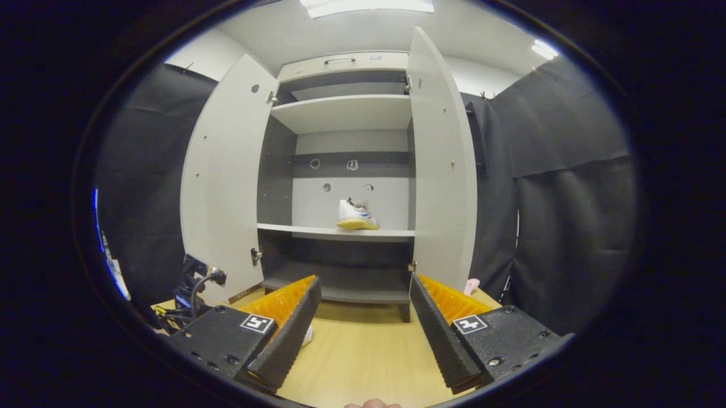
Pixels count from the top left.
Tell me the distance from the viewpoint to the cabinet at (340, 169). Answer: 28.8 inches
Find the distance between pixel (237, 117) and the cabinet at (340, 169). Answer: 18.6 inches
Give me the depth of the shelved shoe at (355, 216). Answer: 17.2 inches
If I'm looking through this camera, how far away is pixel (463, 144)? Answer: 6.5 inches
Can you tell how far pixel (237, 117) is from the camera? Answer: 13.7 inches
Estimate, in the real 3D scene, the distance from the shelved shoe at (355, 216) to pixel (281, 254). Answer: 15.7 inches
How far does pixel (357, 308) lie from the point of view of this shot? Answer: 21.5 inches
